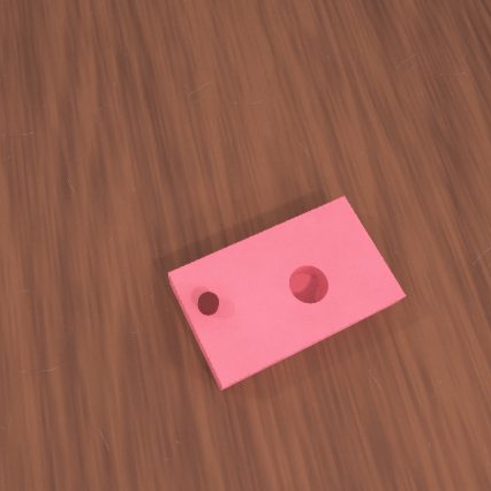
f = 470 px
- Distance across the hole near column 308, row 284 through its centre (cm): 2.5
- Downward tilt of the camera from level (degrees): 67
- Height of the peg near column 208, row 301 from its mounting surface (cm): 0.9
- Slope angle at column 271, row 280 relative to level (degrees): 0
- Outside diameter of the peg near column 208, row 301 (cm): 1.3
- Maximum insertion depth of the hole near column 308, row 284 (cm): 1.7
